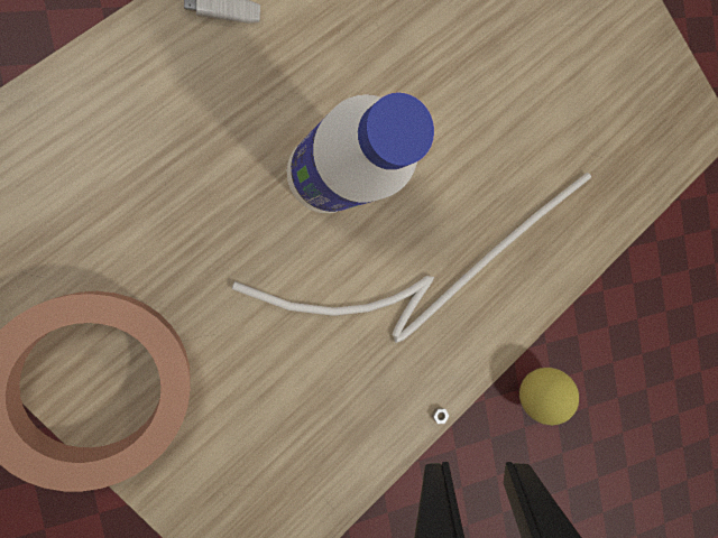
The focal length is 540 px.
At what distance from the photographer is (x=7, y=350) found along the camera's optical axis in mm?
279

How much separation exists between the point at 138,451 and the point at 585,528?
13.29 inches

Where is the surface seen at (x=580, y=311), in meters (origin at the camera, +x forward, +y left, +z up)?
(0.413, -0.170, -0.032)

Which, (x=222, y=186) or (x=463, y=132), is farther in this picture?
(x=463, y=132)

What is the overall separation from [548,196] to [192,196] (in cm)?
25.3

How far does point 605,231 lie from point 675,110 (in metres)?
0.119

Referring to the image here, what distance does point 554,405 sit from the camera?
363mm

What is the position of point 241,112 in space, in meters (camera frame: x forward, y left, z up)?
(0.334, 0.073, 0.097)

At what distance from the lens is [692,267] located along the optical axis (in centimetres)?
44.4

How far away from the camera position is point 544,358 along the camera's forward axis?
1.326 ft

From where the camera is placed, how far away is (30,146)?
301mm

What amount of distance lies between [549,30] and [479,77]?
70mm

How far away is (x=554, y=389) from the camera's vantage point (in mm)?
365

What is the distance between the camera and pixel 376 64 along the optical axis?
35.9cm

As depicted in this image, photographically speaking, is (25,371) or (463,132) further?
(463,132)

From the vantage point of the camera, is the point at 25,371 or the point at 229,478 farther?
the point at 229,478

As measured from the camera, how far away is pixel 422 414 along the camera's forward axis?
0.376 meters
